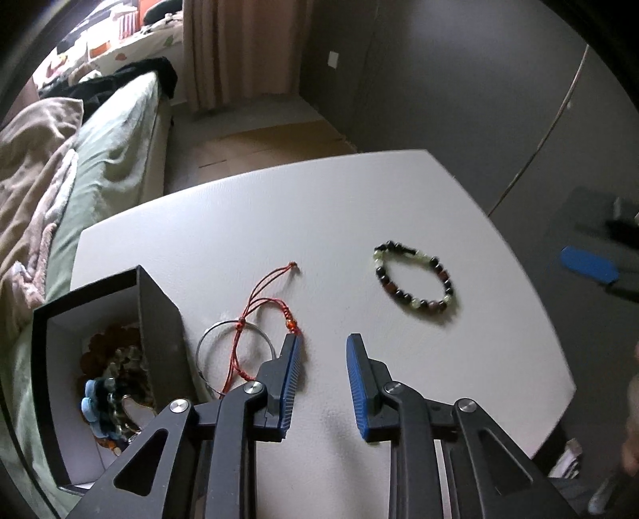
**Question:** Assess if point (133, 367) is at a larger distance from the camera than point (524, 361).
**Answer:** No.

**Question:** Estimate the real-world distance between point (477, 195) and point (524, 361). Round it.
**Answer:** The distance of point (477, 195) from point (524, 361) is about 21 in.

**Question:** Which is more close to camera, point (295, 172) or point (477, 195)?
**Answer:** Depth-wise, of point (295, 172) and point (477, 195), the nearer is point (295, 172).

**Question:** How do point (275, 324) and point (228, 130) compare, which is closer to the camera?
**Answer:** In the comparison between point (275, 324) and point (228, 130), the closer to the camera is point (275, 324).

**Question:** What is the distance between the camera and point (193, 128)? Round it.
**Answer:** The camera's distance to point (193, 128) comes out to 40 in.

